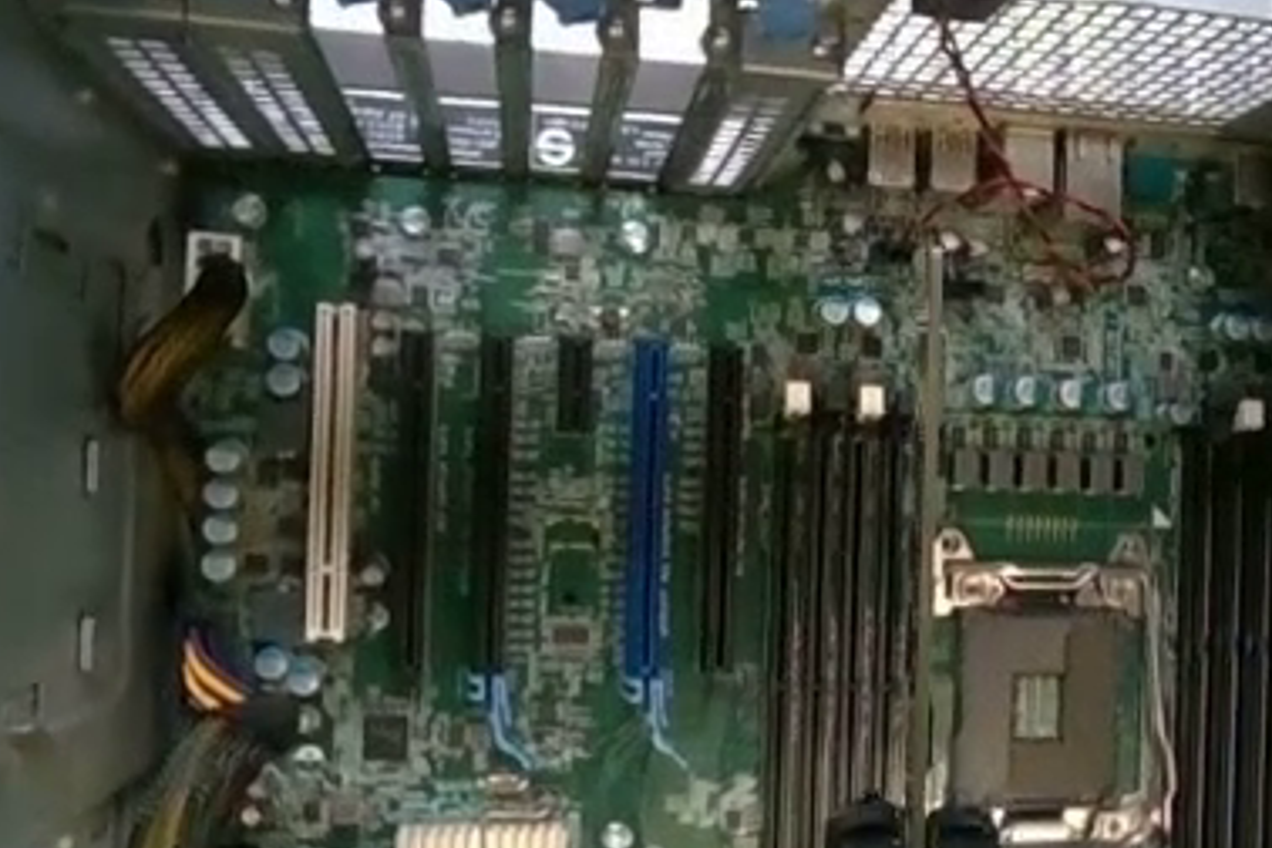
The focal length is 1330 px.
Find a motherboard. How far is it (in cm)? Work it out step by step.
Position in the image: (647, 533)
Endpoints: (201, 627), (1174, 563)
Size in the image = √((1174 − 201)² + (627 − 563)²) = 975 px
Real size ≈ 26.9 cm
Depth = focal length × real size ÷ size in the image = 1330 × 26.9 ÷ 975 = 36.7 cm
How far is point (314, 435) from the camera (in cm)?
33.3
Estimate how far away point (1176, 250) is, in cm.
40.0
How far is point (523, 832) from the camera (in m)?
0.352
